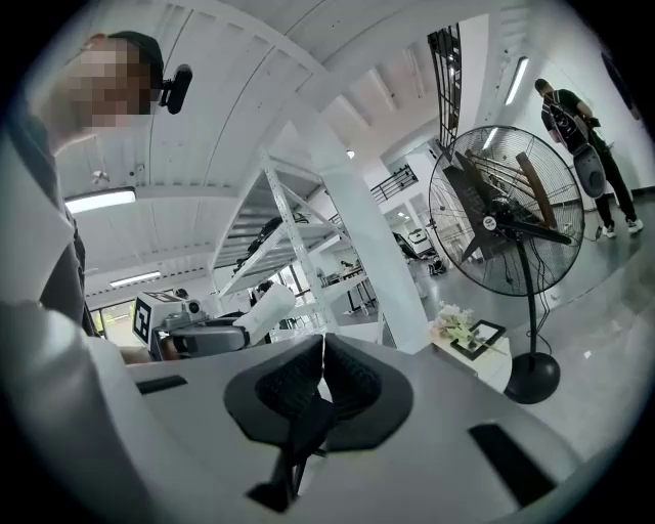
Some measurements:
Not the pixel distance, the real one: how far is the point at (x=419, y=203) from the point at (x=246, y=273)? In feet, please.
18.0 feet.
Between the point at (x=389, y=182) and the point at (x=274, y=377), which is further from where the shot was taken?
The point at (x=389, y=182).
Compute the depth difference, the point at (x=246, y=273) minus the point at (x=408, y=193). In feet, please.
-11.7 feet.
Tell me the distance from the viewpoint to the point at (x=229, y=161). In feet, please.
5.2 feet.
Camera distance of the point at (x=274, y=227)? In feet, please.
3.3 feet.
